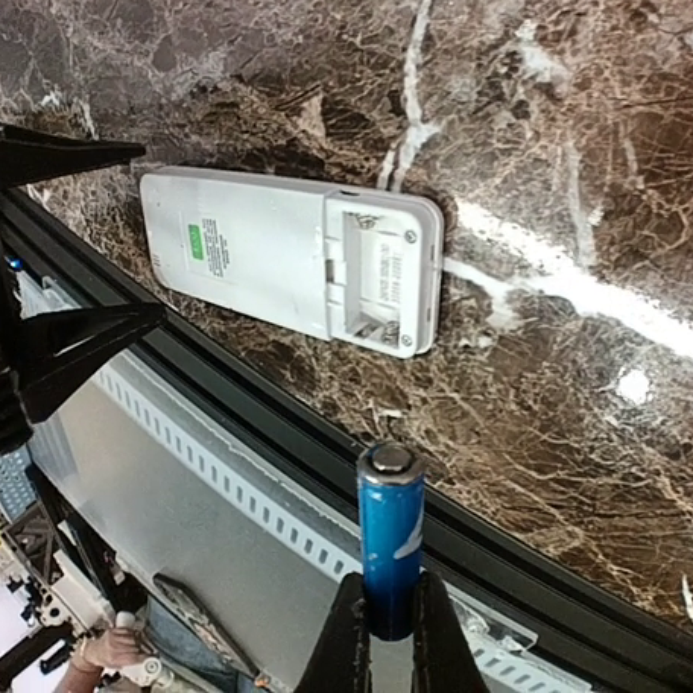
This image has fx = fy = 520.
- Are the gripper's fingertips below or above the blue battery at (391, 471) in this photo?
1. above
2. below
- 2. below
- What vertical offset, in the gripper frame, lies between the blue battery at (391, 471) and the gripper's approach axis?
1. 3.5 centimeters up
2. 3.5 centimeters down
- 1. 3.5 centimeters up
